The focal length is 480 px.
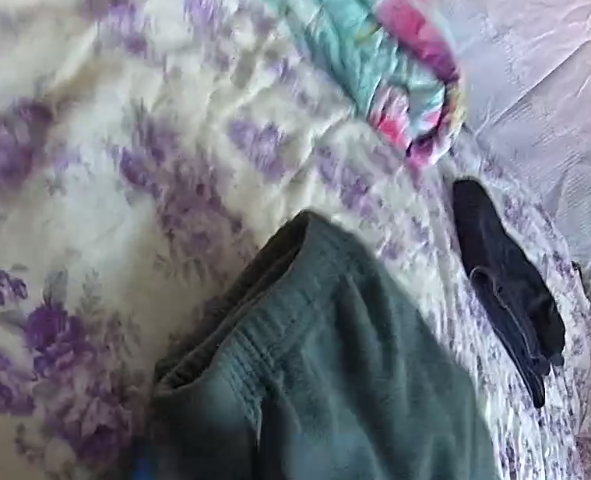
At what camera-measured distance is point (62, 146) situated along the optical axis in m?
0.136

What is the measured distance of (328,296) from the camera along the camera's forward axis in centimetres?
16.5

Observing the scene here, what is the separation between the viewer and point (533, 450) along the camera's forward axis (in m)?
0.490

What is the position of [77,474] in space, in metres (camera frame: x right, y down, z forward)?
(-0.047, 0.051, 0.089)

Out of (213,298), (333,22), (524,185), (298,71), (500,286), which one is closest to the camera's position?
(213,298)

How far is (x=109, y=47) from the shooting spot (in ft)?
0.598

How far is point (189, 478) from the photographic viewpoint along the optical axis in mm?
114

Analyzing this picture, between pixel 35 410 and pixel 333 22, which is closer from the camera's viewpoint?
pixel 35 410

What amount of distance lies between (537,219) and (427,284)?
2.038ft

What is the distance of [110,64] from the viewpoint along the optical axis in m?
0.177

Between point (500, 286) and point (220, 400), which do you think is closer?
point (220, 400)

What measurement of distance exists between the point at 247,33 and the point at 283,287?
0.244m

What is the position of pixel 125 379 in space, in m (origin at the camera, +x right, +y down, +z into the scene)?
(-0.044, 0.036, 0.114)

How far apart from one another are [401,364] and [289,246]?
6.0 centimetres

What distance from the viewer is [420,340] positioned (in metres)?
0.188

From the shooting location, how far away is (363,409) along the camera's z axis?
0.527ft

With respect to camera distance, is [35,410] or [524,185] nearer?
[35,410]

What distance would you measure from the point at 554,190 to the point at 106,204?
2.971ft

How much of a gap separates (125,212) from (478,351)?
41.0 cm

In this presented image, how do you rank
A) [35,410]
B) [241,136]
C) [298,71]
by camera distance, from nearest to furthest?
1. [35,410]
2. [241,136]
3. [298,71]

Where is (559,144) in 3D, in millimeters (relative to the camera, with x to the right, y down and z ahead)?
(506, -201, 806)

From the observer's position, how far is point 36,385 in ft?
0.304

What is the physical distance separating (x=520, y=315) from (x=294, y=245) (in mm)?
504
